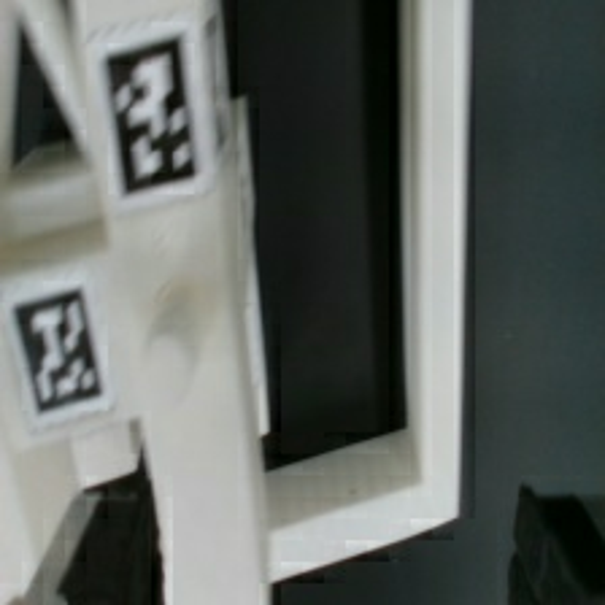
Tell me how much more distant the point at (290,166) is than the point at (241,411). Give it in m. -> 0.087
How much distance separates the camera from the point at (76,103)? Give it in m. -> 0.122
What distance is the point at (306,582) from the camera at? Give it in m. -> 0.281
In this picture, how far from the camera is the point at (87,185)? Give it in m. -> 0.119
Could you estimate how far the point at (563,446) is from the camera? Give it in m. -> 0.273
